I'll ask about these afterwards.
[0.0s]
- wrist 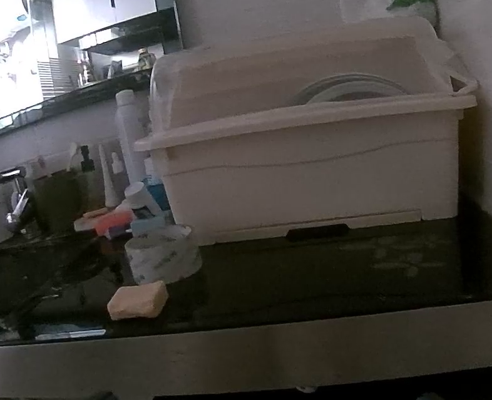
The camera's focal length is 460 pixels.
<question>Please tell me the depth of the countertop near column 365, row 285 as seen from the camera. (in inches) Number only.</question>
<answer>17</answer>
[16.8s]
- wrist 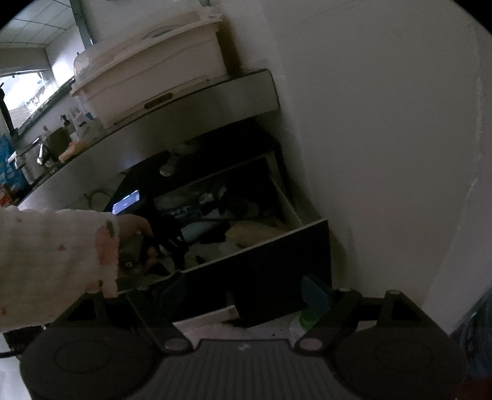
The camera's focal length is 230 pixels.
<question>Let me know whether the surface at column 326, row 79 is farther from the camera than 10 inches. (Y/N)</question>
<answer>N.</answer>
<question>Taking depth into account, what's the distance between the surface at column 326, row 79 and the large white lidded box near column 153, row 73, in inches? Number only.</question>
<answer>17</answer>
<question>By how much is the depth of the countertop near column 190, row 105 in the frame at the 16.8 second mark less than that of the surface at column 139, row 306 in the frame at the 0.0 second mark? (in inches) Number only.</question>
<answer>5</answer>
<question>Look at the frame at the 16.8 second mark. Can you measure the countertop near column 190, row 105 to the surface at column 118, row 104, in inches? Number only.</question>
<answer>12</answer>
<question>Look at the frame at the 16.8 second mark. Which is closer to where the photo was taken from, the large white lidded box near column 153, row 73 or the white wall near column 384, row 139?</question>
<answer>white wall</answer>
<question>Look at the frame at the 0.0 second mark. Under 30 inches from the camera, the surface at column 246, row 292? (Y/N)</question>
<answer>Y.</answer>
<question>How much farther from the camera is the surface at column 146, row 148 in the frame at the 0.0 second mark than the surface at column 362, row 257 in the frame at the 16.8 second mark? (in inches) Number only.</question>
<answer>13</answer>
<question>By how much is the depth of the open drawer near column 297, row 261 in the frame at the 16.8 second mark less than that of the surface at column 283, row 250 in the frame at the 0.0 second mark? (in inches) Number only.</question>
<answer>10</answer>
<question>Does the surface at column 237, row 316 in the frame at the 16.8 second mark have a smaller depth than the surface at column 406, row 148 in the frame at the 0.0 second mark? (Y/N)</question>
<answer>Y.</answer>
